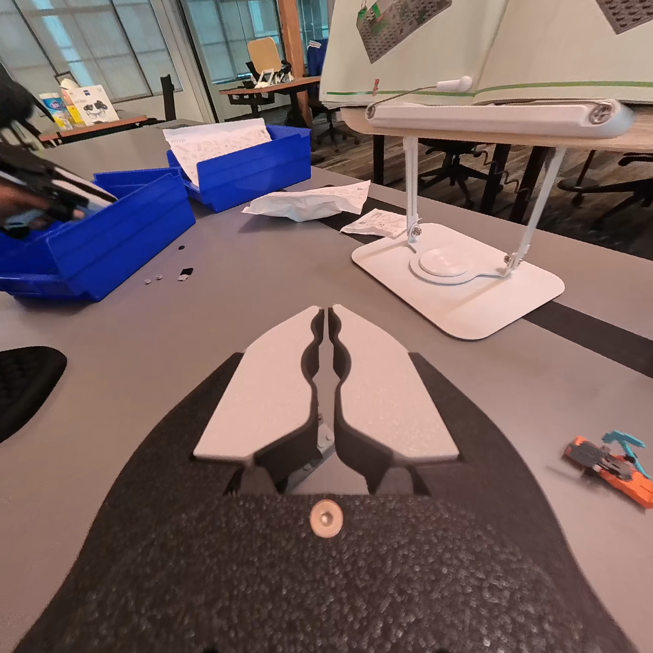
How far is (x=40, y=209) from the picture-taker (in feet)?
1.234

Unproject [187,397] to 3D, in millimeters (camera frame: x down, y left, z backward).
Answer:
(20, 40, -78)

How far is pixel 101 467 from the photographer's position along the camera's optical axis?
225mm

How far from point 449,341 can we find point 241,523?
0.266 m

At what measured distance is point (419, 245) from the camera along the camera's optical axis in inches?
15.62

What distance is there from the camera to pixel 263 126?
29.27 inches

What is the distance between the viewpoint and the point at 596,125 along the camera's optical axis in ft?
0.572

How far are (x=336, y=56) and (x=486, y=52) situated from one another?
0.570 feet

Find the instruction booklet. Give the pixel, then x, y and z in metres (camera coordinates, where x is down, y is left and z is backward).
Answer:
[495, 46], at (-0.214, -0.129, -0.209)

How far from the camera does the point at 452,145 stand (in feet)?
6.229

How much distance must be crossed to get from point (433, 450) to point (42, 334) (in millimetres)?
502

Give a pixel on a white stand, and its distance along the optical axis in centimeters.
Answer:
(459, 282), 32.7 centimeters

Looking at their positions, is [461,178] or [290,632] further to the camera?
[461,178]

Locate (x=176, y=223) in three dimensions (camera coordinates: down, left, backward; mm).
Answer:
(-198, 287, -525)

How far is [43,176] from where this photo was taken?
36.9cm

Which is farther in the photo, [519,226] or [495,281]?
[519,226]

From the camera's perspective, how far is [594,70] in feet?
0.562

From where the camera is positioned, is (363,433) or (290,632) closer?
(290,632)

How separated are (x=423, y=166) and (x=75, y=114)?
9.930 ft
